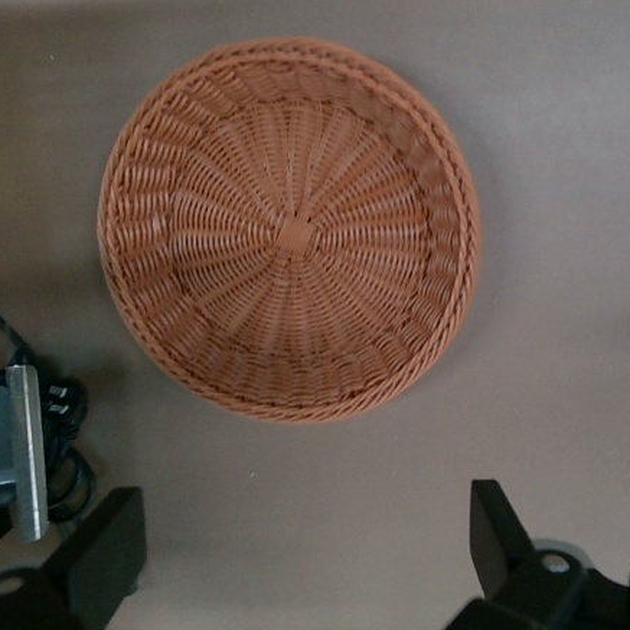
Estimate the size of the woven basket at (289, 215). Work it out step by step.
Physical size ≈ 29.1 cm
Opposite edges: (98, 230), (479, 230)
Size in pixels = 479 - 98 = 381 px
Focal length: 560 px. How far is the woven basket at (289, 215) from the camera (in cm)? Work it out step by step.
Distance from the camera = focal length · physical size / size in pixels = 560 · 29.1 / 381 = 42.8 cm
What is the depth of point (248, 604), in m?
0.563
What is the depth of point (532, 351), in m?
0.497
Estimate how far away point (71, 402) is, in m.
0.490
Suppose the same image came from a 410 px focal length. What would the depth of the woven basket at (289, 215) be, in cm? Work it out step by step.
Distance from the camera = focal length · physical size / size in pixels = 410 · 29.1 / 381 = 31.3 cm
